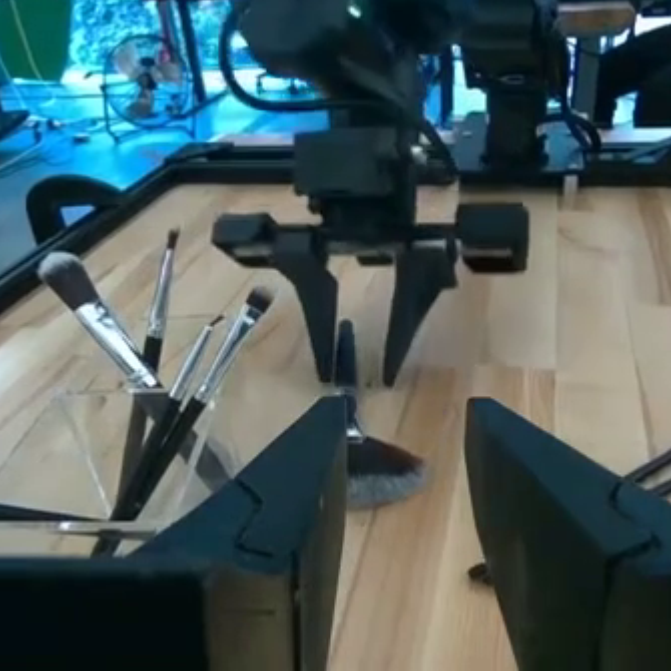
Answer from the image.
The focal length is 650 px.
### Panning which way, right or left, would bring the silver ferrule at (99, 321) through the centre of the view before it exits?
left

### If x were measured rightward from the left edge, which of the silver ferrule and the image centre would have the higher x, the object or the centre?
the centre

